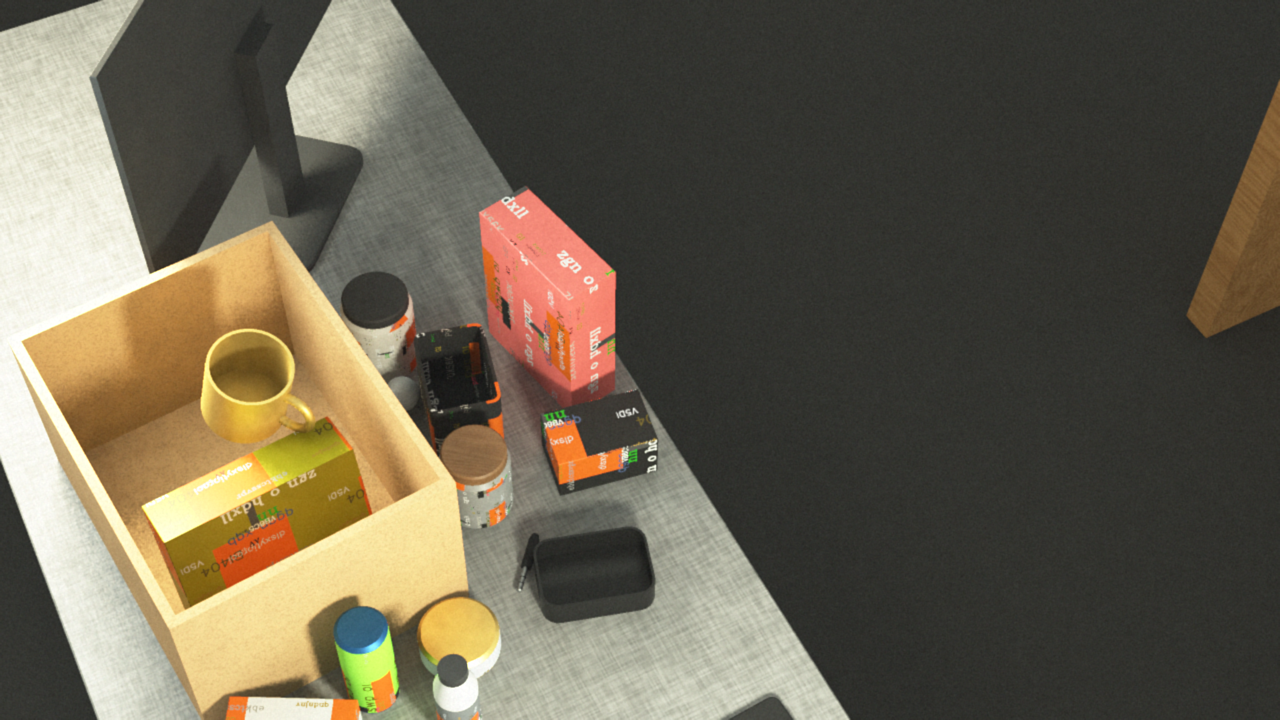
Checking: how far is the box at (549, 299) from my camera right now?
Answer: 1.99 metres or so.
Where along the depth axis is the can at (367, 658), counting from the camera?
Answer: 1.80 metres from the camera.
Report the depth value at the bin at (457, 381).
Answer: I'd estimate 2.14 metres.
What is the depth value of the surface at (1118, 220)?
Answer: It's 3.53 metres away.
